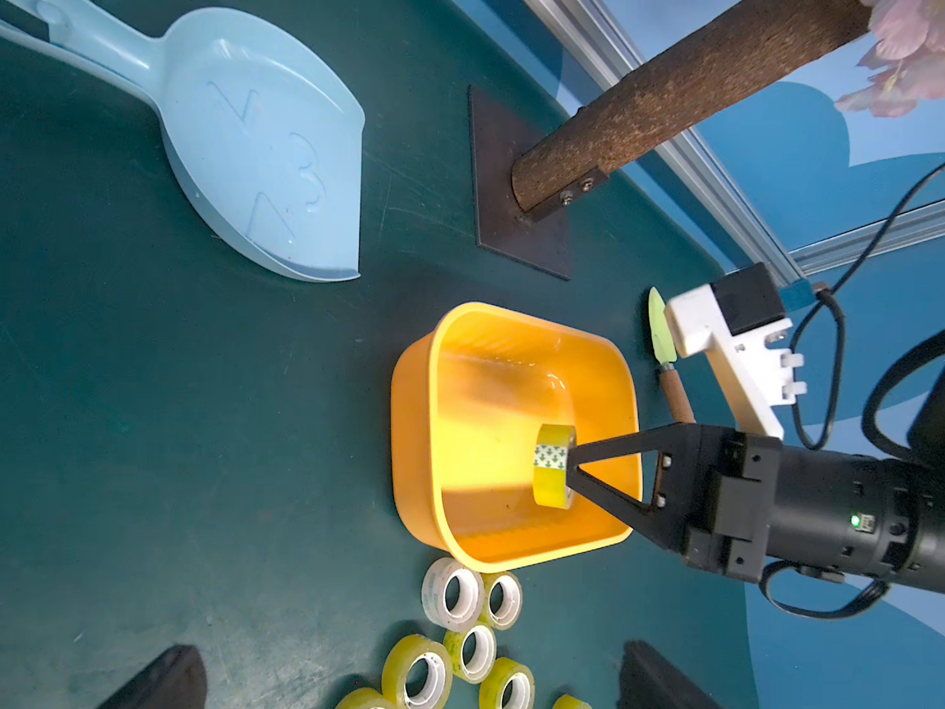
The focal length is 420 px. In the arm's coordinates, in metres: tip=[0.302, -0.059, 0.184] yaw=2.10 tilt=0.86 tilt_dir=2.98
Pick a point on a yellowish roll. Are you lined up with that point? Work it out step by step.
Yellowish roll: pixel (421, 706)
Going straight down, the gripper lands at: (227, 544)
Error right in the picture ≈ 0.123 m
Error up in the picture ≈ -0.106 m
Picture right, in the arm's axes = (cos(yaw), sin(yaw)) = (cos(2.10), sin(2.10)) = (-0.505, 0.863)
Picture up, in the arm's axes = (-sin(yaw), cos(yaw)) = (-0.863, -0.505)
Move = error right × picture right + error up × picture up = 0.123 × (-0.505, 0.863) + (-0.106) × (-0.863, -0.505) = (0.029, 0.160) m
New position = tip + move = (0.302, -0.059) + (0.029, 0.160) = (0.331, 0.101) m
Distance to move = √(0.029² + 0.160²) = 0.163 m
Lined up (within 0.02 m)? 0.163 ≥ 0.02, so no
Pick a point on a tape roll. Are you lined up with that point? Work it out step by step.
Tape roll: pixel (362, 704)
Going straight down, the gripper lands at: (227, 544)
Error right in the picture ≈ 0.079 m
Error up in the picture ≈ -0.091 m
Picture right, in the arm's axes = (cos(yaw), sin(yaw)) = (cos(2.10), sin(2.10)) = (-0.505, 0.863)
Picture up, in the arm's axes = (-sin(yaw), cos(yaw)) = (-0.863, -0.505)
Move = error right × picture right + error up × picture up = 0.079 × (-0.505, 0.863) + (-0.091) × (-0.863, -0.505) = (0.039, 0.114) m
New position = tip + move = (0.302, -0.059) + (0.039, 0.114) = (0.341, 0.055) m
Distance to move = √(0.039² + 0.114²) = 0.120 m
Lined up (within 0.02 m)? 0.120 ≥ 0.02, so no
